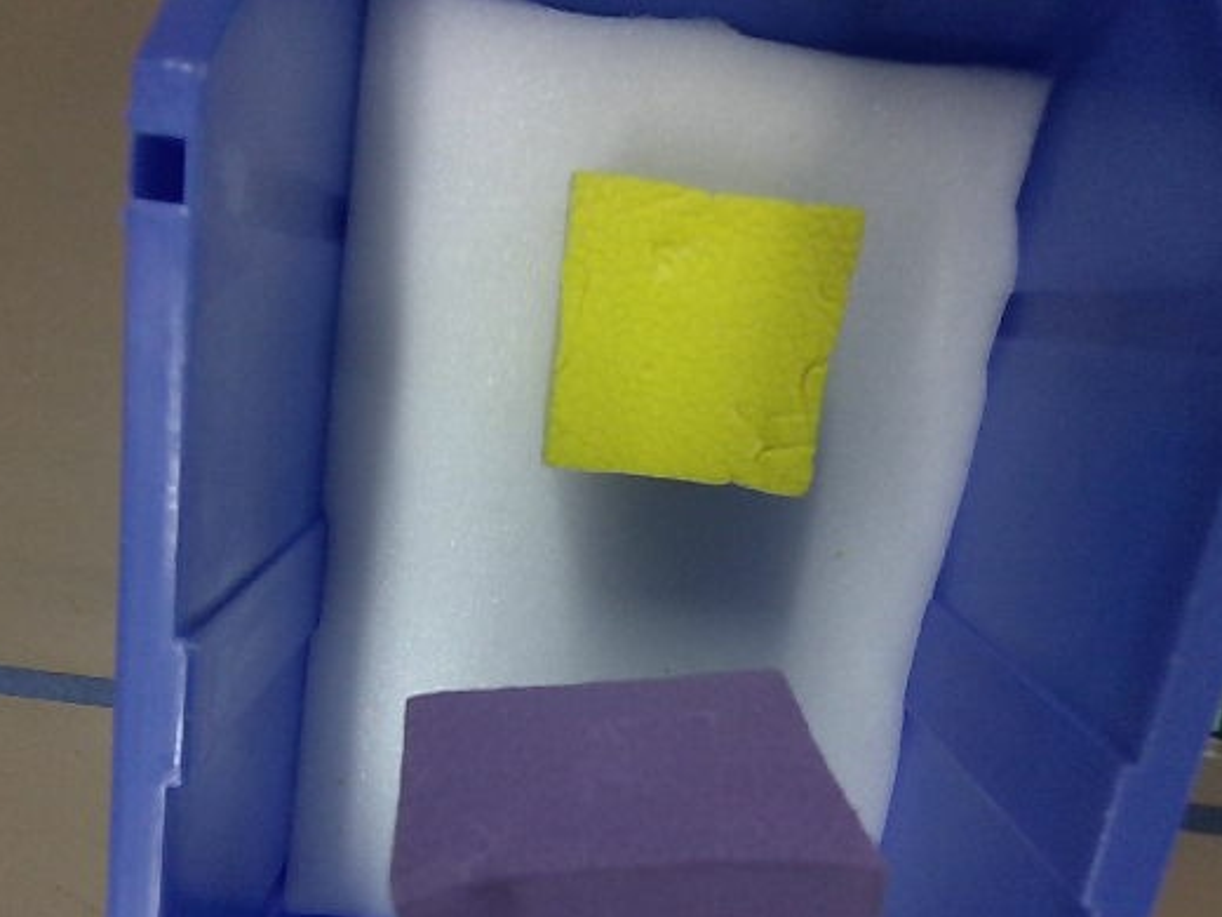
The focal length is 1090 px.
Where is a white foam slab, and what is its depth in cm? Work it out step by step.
Pixel: (487, 567)
Endpoints: (333, 448), (953, 508)
Apparent size = √((953 − 333)² + (508 − 448)²) = 623 px
Actual size ≈ 16.8 cm
Distance from the camera = focal length × actual size / apparent size = 1090 × 16.8 / 623 = 29.4 cm
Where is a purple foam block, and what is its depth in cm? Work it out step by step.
Pixel: (638, 868)
Endpoints: (395, 899), (880, 899)
Apparent size = 880 − 395 = 485 px
Actual size ≈ 5.2 cm
Distance from the camera = focal length × actual size / apparent size = 1090 × 5.2 / 485 = 11.7 cm
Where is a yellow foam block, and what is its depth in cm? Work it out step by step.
Pixel: (701, 313)
Endpoints: (683, 477), (719, 195)
Apparent size = √((719 − 683)² + (477 − 195)²) = 284 px
Actual size ≈ 5.7 cm
Distance from the camera = focal length × actual size / apparent size = 1090 × 5.7 / 284 = 21.9 cm
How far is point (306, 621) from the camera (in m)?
0.288
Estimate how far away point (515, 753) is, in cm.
13.6
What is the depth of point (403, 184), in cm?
27.6
